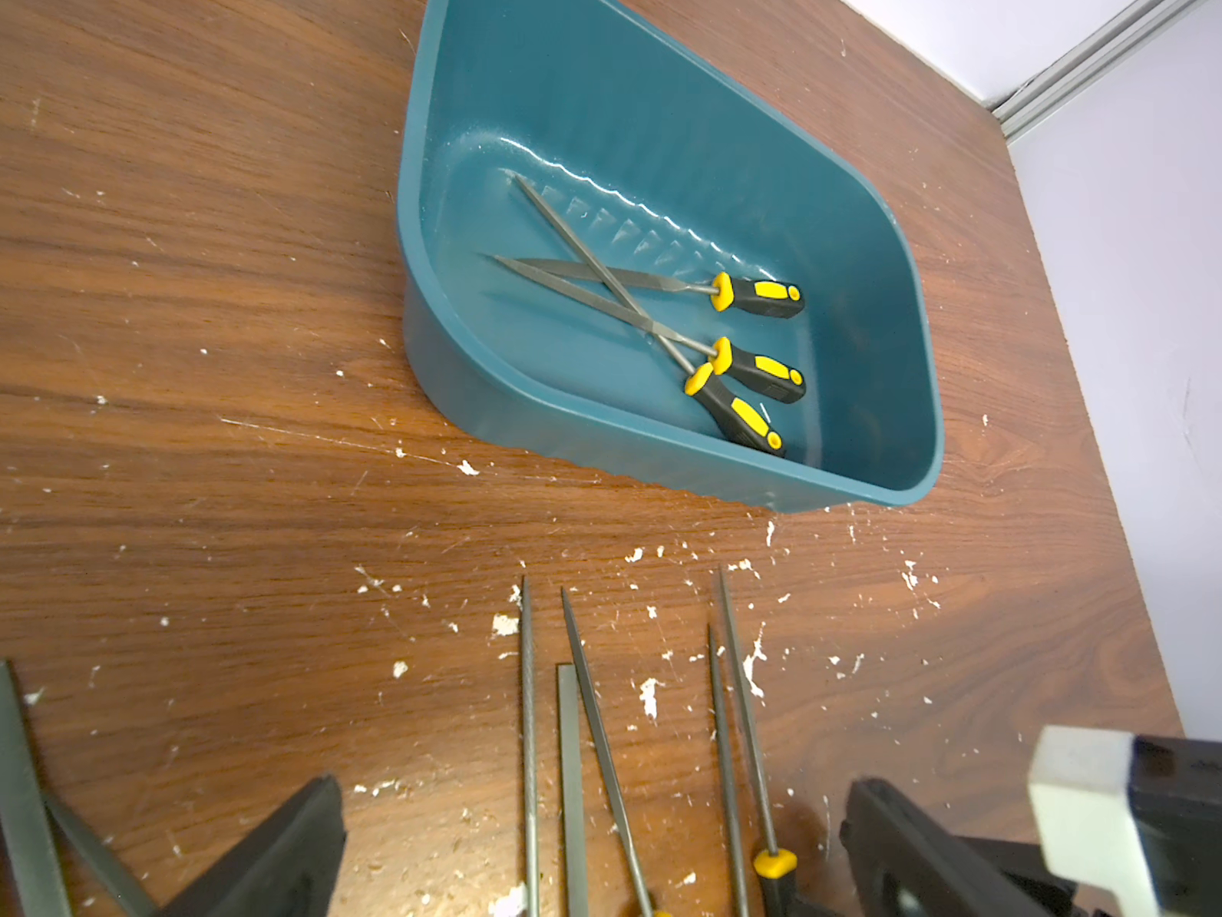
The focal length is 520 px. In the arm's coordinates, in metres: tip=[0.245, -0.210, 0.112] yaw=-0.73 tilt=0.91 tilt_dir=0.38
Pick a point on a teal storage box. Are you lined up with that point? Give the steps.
Teal storage box: at (559, 93)
Where the gripper would land if it went straight down: (448, 739)
Offset right in the image ≈ 0.016 m
Offset up in the image ≈ 0.238 m
Image right, in the arm's axes = (cos(yaw), sin(yaw)) = (cos(-0.73), sin(-0.73)) = (0.745, -0.667)
Image up, in the arm's axes = (-sin(yaw), cos(yaw)) = (0.667, 0.745)
Move = offset right × image right + offset up × image up = 0.016 × (0.745, -0.667) + 0.238 × (0.667, 0.745) = (0.171, 0.167) m
Target = tip + move = (0.245, -0.210) + (0.171, 0.167) = (0.416, -0.043) m
Distance to move = √(0.171² + 0.167²) = 0.239 m
Lined up (within 0.02 m)? 0.239 ≥ 0.02, so no
